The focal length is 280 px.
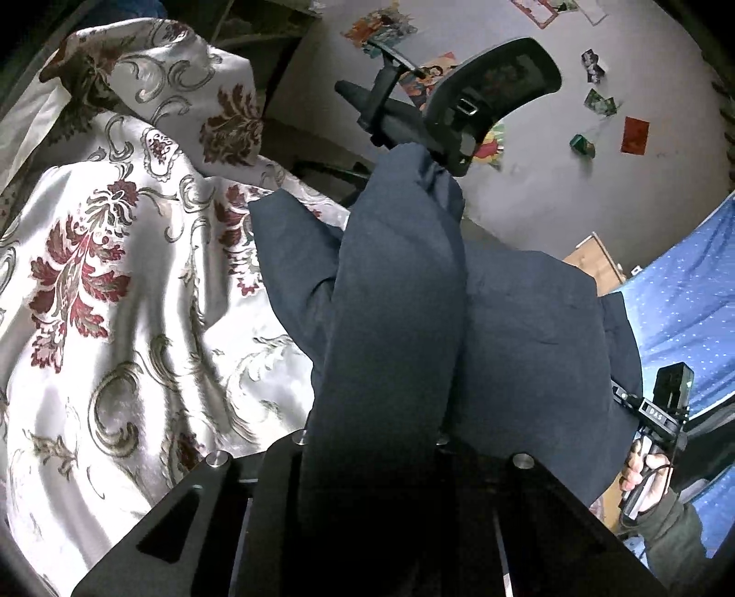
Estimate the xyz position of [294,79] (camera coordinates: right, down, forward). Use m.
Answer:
(-0.416, -1.299, 1.154)

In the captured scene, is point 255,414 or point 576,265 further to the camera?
point 576,265

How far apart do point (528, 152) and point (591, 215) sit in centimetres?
98.1

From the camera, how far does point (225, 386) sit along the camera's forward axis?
0.749ft

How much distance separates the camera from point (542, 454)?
0.442 feet

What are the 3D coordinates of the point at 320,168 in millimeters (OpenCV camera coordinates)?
(-213, -630, 1139)

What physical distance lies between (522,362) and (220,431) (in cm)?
23.2

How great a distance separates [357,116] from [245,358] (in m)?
1.647

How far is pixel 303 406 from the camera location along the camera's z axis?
0.256 metres

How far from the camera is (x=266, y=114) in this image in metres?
1.322

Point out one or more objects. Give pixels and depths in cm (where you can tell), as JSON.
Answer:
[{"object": "floral cream bedspread", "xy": [115, 322]}, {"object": "dark navy fabric garment", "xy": [506, 322], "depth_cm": 16.3}]

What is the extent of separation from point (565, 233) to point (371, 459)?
2749mm

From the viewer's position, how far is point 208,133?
0.863 feet

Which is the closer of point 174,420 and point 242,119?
point 174,420

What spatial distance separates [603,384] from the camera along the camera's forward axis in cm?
16.0

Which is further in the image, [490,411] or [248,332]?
[248,332]

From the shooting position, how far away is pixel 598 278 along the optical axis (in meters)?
1.113

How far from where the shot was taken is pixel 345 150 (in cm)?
154.6
